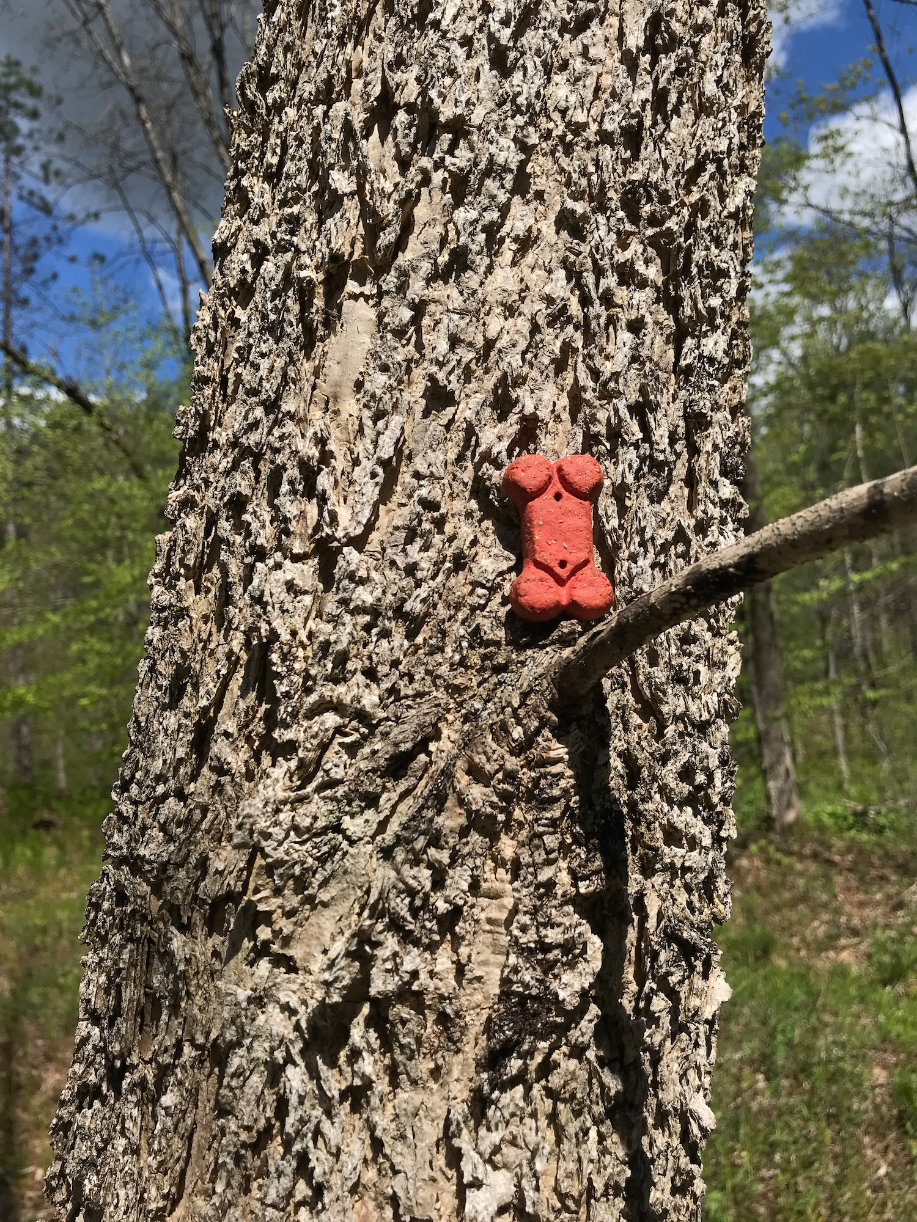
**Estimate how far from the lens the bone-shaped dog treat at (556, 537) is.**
27.4 centimeters

